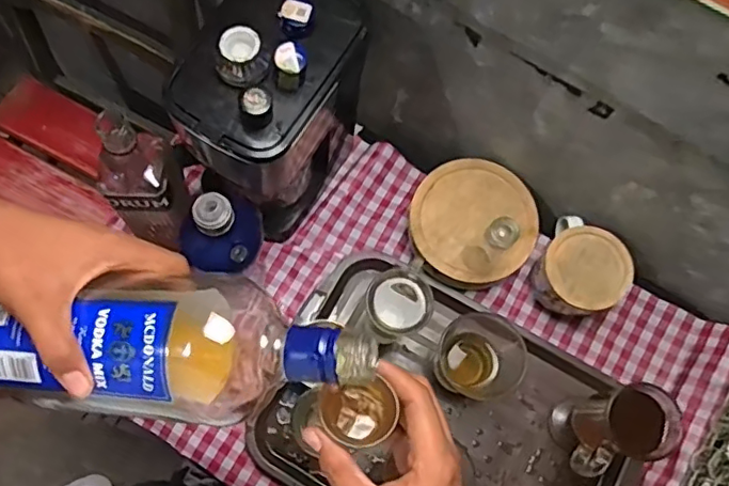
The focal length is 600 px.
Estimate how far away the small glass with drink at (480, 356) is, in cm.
68.8
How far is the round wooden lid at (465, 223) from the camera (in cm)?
72.5
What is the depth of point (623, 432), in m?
0.593
